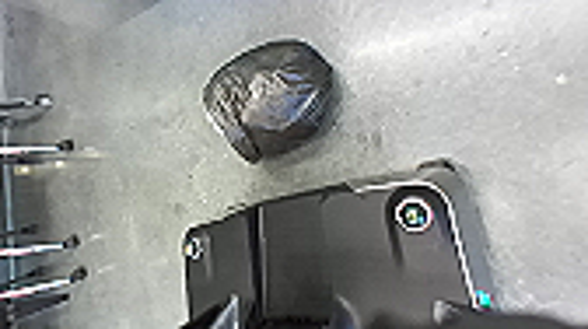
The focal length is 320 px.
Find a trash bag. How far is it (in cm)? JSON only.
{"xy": [267, 92], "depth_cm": 76.2}
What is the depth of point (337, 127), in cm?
88.7
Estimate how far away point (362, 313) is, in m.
0.544
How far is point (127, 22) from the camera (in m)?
1.387
